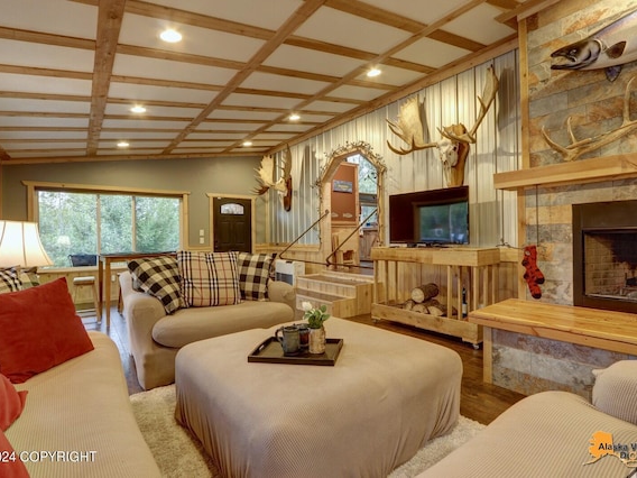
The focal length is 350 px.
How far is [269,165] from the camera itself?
23.4 feet

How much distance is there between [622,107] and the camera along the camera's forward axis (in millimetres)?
2328

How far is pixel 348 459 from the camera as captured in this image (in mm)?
1367

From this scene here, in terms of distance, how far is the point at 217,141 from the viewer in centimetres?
667

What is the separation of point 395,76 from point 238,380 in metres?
3.99

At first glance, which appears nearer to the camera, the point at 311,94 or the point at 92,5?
the point at 92,5

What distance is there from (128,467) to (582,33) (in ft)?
11.9

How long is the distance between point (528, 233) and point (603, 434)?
2024 millimetres

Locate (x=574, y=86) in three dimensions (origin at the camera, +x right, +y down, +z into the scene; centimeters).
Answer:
(193, -114, 258)

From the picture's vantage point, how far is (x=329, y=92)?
15.3ft

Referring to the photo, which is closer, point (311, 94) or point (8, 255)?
point (8, 255)

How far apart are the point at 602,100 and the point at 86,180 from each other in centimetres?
740

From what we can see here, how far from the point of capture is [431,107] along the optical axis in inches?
173

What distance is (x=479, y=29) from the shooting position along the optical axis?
10.8 ft

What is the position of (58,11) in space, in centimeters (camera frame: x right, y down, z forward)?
(-174, -153, 246)

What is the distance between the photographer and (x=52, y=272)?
6190mm

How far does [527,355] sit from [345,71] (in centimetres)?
337

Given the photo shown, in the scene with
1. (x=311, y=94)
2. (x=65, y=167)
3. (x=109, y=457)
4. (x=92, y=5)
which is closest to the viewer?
(x=109, y=457)

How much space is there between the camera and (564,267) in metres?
2.63

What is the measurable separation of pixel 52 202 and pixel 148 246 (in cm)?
169

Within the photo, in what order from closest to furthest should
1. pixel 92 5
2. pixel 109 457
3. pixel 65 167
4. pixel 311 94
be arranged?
pixel 109 457, pixel 92 5, pixel 311 94, pixel 65 167

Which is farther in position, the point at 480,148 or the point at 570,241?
the point at 480,148

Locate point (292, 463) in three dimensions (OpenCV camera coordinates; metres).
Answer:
(-0.09, 0.78, 1.23)
